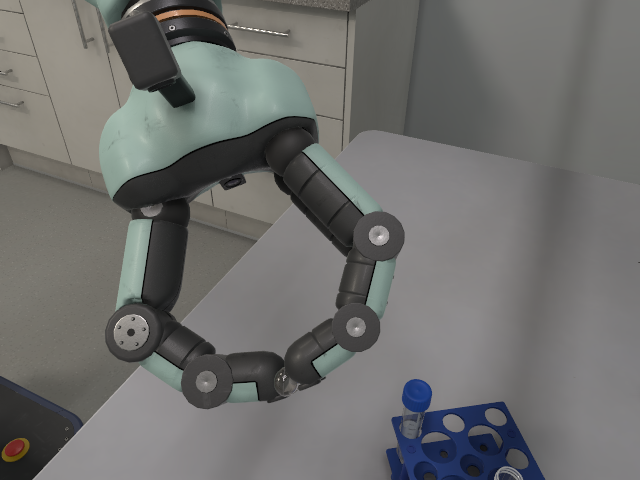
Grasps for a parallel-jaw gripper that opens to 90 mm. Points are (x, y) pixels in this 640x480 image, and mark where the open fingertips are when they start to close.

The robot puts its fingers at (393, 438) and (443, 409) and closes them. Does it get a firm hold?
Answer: Yes

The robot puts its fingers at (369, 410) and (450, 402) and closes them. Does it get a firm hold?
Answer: Yes

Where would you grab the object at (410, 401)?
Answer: [[384, 407], [440, 423]]

